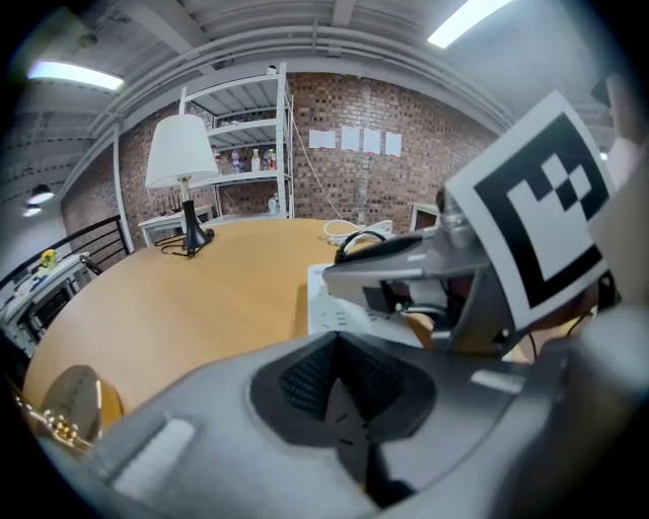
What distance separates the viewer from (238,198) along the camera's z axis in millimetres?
1510

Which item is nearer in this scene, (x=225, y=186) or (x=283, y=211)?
(x=283, y=211)

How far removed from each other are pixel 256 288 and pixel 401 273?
19.5 centimetres

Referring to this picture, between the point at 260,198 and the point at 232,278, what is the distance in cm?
160.1

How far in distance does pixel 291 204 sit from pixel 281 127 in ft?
2.459

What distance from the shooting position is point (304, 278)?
23.4cm

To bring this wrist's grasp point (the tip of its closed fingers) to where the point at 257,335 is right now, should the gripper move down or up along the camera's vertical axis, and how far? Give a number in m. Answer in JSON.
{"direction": "down", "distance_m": 0.026}

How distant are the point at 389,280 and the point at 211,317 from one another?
0.642ft

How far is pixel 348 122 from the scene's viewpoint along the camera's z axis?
1.295 m

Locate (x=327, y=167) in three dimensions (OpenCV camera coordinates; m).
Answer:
(-0.007, -0.967, 1.500)

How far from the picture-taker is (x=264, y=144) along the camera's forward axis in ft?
4.230

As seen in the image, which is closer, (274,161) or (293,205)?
(274,161)

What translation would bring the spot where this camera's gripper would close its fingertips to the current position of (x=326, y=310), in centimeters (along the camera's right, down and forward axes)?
(-1.0, -0.4, 2.5)

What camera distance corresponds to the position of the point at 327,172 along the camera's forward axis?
1524mm

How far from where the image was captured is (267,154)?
1.074 m

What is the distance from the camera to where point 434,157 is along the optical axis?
149.3cm

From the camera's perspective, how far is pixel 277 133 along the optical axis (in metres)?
0.883

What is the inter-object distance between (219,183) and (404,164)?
2.125 m

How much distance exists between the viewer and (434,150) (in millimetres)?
1453

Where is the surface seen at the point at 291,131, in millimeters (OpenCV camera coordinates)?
(-372, -1297, 1275)

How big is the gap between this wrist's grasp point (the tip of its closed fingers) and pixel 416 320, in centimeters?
9.5

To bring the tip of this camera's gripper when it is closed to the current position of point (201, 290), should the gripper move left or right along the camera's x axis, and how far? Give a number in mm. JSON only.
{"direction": "left", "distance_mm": 202}

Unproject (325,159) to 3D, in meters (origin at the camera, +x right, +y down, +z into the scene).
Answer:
(-0.029, -1.045, 1.460)

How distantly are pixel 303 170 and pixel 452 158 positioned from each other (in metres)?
2.002

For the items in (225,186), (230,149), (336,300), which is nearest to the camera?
(336,300)

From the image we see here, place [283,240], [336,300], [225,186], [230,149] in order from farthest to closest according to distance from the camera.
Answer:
[225,186]
[230,149]
[283,240]
[336,300]

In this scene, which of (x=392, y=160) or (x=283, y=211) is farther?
(x=392, y=160)
